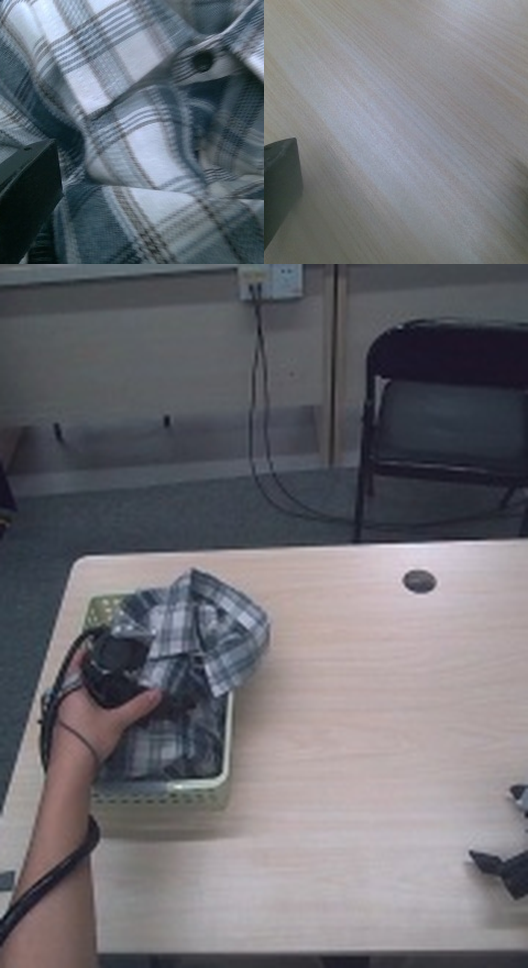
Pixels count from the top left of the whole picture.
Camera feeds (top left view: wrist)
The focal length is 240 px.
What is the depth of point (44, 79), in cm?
11.4
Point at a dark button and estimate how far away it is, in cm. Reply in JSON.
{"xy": [202, 61], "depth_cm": 11.4}
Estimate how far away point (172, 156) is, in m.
0.092
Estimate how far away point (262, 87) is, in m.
0.124
